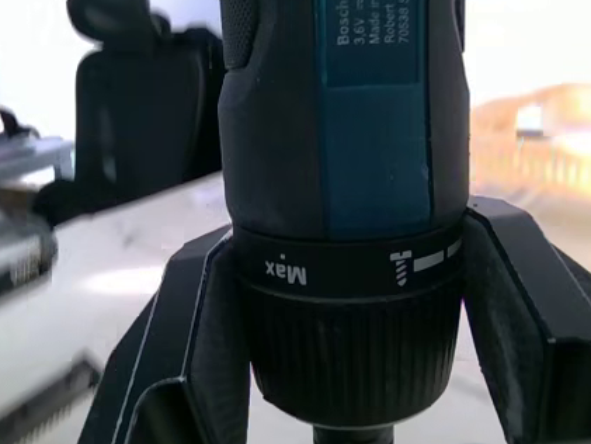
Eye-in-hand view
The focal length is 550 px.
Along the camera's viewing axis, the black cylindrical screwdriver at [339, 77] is seven centimetres out.
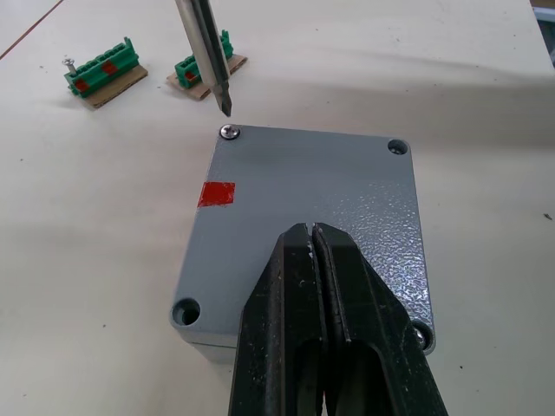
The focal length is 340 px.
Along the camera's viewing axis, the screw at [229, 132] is twelve centimetres out.
